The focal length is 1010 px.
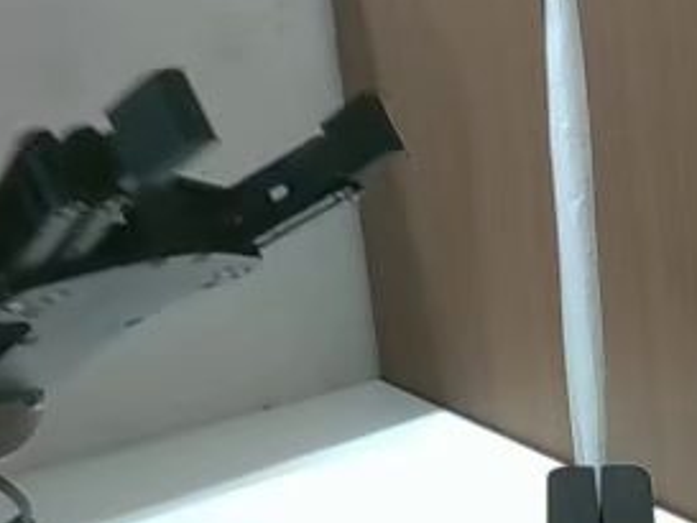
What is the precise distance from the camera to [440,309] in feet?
2.933

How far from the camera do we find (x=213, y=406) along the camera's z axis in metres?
0.983

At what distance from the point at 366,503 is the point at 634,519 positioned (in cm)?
59.1

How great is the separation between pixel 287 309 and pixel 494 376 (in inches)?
9.97

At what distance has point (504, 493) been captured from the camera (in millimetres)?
710

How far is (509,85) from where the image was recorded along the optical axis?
2.345 ft

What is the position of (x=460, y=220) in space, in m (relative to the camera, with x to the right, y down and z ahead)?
(0.093, -0.033, 0.825)

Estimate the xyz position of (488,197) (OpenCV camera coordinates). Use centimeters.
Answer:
(10.9, -4.9, 77.4)

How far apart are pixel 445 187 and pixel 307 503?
0.277 m

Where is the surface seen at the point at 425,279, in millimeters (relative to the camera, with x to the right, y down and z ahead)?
(70, 16, 908)

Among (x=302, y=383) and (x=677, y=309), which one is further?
(x=302, y=383)

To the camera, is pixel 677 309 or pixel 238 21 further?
pixel 238 21

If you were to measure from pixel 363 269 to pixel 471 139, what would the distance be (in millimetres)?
277

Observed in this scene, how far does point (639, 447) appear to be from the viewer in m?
0.657

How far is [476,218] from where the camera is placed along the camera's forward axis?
79.8 cm

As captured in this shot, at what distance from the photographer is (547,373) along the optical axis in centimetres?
74.6

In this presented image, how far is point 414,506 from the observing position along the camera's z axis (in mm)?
715

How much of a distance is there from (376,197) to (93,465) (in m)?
0.342

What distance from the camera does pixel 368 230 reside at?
100.2 centimetres

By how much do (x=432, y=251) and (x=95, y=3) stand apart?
0.351m
